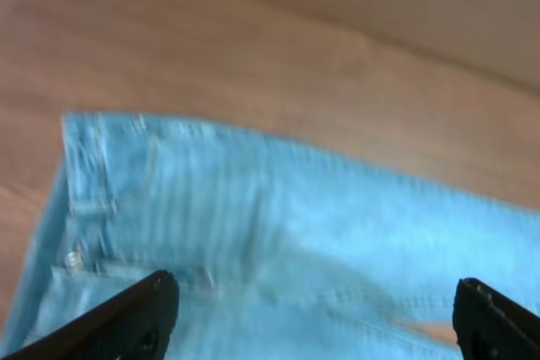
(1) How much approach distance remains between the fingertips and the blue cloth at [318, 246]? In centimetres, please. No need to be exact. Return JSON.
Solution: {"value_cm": 32}
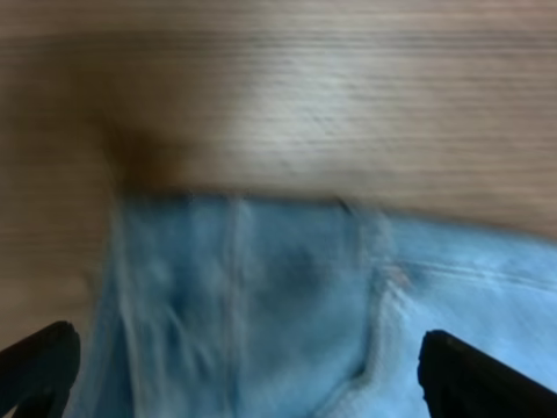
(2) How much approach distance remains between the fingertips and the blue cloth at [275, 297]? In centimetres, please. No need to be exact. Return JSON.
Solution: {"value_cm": 6}
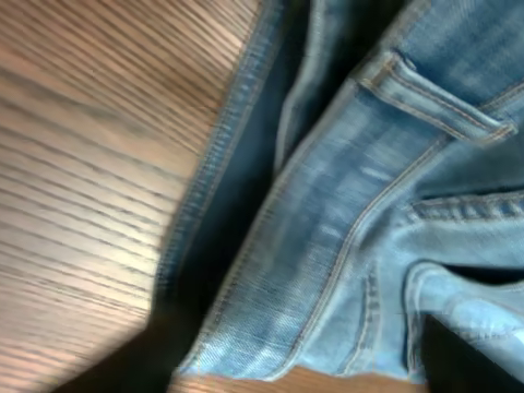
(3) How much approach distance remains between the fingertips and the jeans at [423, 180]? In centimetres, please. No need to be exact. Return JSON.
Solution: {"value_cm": 7}
